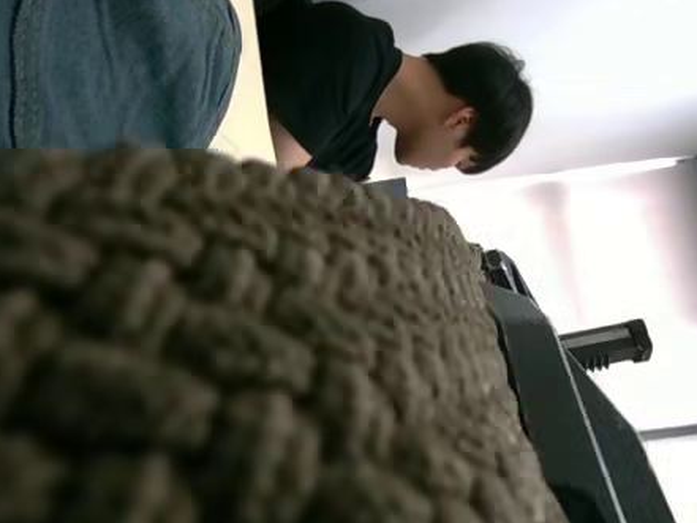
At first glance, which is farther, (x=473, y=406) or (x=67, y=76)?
(x=67, y=76)

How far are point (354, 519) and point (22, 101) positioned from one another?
196 millimetres

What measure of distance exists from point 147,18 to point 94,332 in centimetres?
24.8

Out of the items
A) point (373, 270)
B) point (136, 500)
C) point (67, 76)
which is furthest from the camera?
point (67, 76)

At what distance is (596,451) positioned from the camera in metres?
0.06

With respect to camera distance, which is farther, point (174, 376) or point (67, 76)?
point (67, 76)

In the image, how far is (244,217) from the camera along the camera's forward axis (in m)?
0.06

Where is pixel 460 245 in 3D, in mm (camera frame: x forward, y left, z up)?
(77, -14, 2)

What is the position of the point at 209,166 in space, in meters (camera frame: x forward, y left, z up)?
(0.061, 0.013, 0.009)

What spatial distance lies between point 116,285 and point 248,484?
18mm

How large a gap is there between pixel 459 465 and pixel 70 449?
3.0 centimetres

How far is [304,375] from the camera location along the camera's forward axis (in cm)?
5.1

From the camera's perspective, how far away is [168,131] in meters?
0.29

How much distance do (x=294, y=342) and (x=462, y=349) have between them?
2.1 centimetres

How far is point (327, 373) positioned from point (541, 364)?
3.2cm

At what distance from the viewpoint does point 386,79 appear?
3.588 ft

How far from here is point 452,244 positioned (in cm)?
7.6

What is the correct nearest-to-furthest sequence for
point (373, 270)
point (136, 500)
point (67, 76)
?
1. point (136, 500)
2. point (373, 270)
3. point (67, 76)

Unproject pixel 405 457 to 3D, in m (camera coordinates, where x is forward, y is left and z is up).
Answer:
(0.050, -0.005, -0.016)

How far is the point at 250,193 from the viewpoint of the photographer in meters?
0.06

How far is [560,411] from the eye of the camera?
0.221ft

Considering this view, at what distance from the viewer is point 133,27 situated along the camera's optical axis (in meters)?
0.26
